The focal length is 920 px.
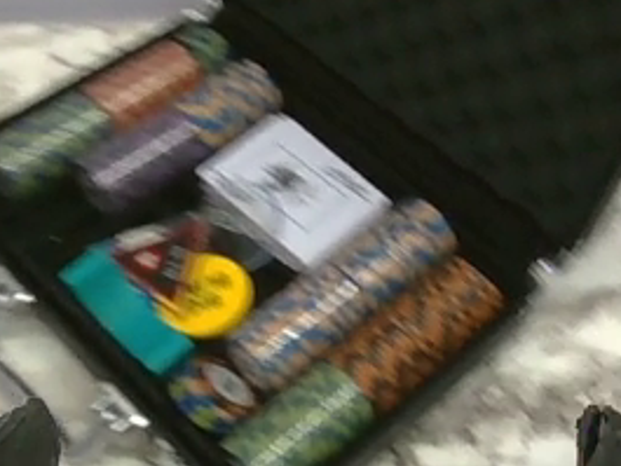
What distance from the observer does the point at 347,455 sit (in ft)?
1.405

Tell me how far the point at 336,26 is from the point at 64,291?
224mm

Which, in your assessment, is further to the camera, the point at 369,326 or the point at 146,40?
the point at 146,40

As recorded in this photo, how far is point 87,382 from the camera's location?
479mm

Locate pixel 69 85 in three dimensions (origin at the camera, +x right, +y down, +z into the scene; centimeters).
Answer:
(-14.4, -8.7, 56.6)

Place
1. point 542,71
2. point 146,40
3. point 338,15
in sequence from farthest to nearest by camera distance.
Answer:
point 146,40, point 338,15, point 542,71

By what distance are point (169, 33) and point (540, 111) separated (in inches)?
9.78

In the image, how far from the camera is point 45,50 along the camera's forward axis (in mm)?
642

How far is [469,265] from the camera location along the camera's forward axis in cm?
49.2

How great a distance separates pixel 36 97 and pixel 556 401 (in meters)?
0.349

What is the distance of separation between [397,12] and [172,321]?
210 millimetres

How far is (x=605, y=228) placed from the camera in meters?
0.560

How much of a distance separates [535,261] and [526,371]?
0.061 metres

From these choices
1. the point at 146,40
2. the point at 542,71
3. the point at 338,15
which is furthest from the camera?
the point at 146,40

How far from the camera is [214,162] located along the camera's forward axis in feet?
1.793

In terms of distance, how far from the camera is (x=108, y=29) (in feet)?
2.161

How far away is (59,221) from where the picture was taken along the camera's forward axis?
526 mm

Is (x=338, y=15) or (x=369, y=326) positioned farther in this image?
(x=338, y=15)

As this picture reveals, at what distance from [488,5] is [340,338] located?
0.606 ft

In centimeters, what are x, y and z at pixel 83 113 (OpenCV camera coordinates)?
(-13.0, -6.8, 54.3)

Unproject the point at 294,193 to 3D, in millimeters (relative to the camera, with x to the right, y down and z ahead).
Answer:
(-9, -22, 531)

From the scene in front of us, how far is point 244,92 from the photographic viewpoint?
55.9cm
